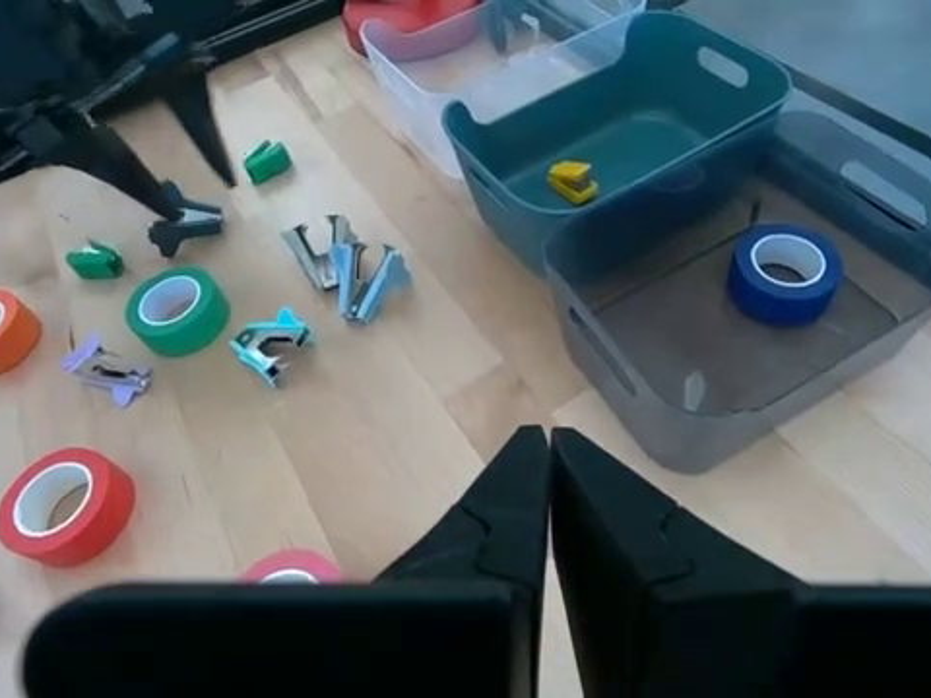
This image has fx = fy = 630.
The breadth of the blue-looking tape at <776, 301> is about 6 cm.
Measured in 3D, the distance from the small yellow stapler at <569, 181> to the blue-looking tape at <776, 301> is 17 cm.
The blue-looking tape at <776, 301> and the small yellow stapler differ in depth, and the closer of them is the blue-looking tape.
